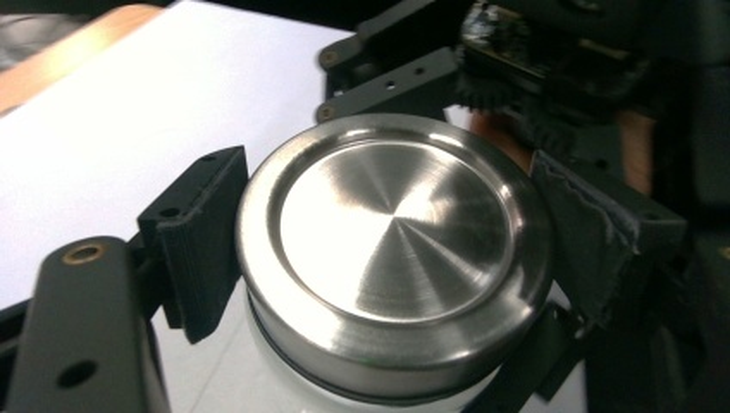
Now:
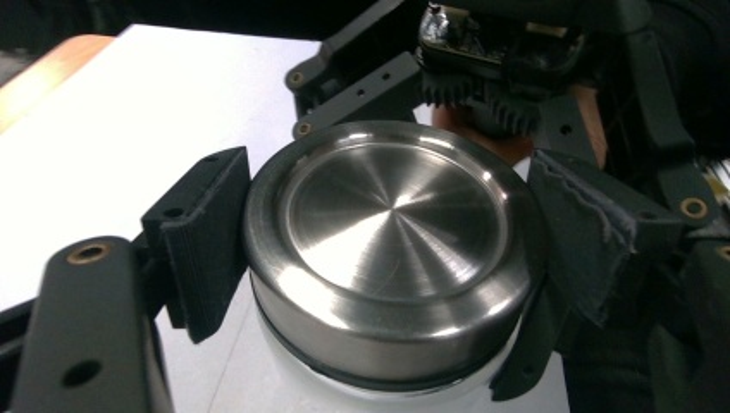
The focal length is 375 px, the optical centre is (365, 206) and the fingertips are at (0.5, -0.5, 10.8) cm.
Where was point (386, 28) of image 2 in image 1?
[430, 17]
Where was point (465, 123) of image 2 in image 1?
[506, 131]
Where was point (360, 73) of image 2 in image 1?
[395, 62]
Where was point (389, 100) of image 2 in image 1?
[419, 97]
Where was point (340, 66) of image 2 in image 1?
[375, 51]
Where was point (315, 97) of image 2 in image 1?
[346, 80]
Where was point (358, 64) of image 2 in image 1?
[396, 52]
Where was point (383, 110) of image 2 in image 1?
[410, 108]
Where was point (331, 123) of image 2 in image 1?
[353, 111]
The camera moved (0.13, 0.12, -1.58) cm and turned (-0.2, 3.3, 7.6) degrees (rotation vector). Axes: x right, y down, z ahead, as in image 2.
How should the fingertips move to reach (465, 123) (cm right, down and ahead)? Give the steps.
Same point in image 1: (506, 131)
Lens distortion: small
With the camera's turn undone = (506, 131) rotated by (0.2, -3.3, -7.6) degrees = (471, 115)
Parallax in y = 115 - 123 = -8 px, too small to triangulate
Depth by eye ~ 15.7 cm
Right of the camera = (x - centre x) * depth / focal length = (465 - 365) * 15.7 / 375 = 4.2 cm
Down from the camera = (y - centre y) * depth / focal length = (123 - 206) * 15.7 / 375 = -3.5 cm
Offset = (right, down, depth) - fingertips = (4.2, -3.5, 15.7) - (0.5, -0.5, 10.8) = (3.7, -3.0, 4.9) cm
Between the fingers? no
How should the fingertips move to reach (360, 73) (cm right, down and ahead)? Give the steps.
Same point in image 1: (395, 62)
Lens distortion: small
With the camera's turn undone = (395, 62) rotated by (0.2, -3.3, -7.6) degrees = (354, 59)
Parallax in y = 59 - 73 = -14 px
Pixels from centre = 59 - 206 = -147 px
Depth = (focal length * move down - pixels from centre * move ahead) / parallax = (375 * 0.12 - (-147) * (-1.58)) / (-14) = (45 - 232.26) / (-14) = -187.26 / (-14) = 13.4 cm
Right of the camera = (x - centre x) * depth / focal length = (360 - 365) * 13.4 / 375 = -0.2 cm
Down from the camera = (y - centre y) * depth / focal length = (73 - 206) * 13.4 / 375 = -4.8 cm
Offset = (right, down, depth) - fingertips = (-0.2, -4.8, 13.4) - (0.5, -0.5, 10.8) = (-0.7, -4.3, 2.6) cm
Between the fingers? no
